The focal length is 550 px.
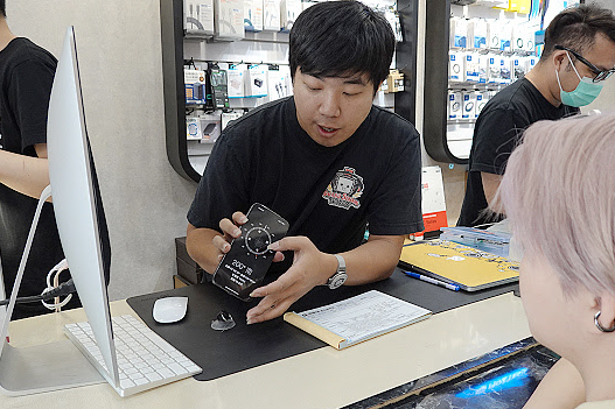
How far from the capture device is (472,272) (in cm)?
157

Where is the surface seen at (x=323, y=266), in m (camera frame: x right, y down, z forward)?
(0.04, 0.15, 1.33)

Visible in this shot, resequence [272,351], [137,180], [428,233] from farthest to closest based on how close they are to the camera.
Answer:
[428,233] → [137,180] → [272,351]

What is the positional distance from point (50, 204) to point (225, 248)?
630 mm

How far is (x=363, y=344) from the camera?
1.13 metres

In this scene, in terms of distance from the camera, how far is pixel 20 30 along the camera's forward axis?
247cm

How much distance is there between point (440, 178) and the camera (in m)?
3.80

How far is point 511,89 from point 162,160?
174cm

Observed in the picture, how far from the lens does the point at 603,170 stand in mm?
569

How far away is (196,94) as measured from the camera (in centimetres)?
272

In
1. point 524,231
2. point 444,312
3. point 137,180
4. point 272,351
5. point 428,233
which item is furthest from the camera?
point 428,233

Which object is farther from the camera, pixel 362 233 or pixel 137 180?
pixel 137 180

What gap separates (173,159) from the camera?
2806 millimetres

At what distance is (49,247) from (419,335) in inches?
41.5

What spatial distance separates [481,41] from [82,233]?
11.4 ft

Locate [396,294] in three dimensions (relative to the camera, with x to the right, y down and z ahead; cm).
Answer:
(23, 23, 143)

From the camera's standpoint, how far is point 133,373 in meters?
0.99

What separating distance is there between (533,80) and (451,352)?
1.67 metres

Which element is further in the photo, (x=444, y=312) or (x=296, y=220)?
(x=296, y=220)

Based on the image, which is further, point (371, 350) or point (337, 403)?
point (371, 350)

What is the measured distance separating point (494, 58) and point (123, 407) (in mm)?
3602

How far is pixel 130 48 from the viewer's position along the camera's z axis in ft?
8.88

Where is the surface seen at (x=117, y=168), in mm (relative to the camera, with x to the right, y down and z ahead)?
(-942, -180, 2769)
